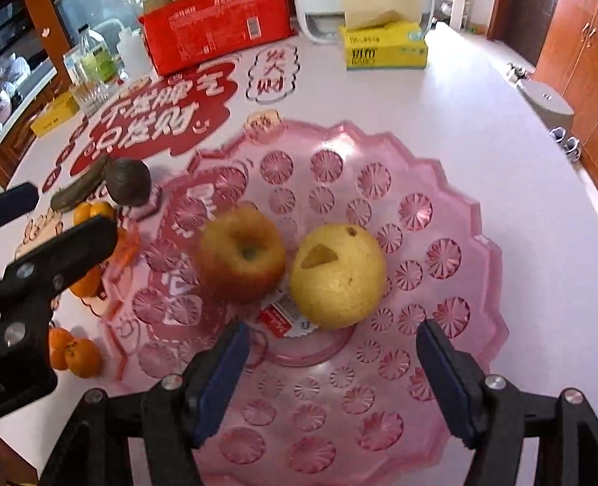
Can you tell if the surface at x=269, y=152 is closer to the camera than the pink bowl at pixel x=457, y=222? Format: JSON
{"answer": false}

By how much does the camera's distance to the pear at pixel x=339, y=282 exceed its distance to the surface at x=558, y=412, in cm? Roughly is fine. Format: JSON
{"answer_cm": 12}

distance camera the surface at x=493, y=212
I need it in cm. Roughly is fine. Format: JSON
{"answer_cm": 25}

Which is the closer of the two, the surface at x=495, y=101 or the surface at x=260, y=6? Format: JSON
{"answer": "surface at x=495, y=101"}

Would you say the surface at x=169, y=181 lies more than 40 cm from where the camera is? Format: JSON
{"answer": false}

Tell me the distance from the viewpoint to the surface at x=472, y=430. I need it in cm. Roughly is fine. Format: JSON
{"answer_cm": 6}

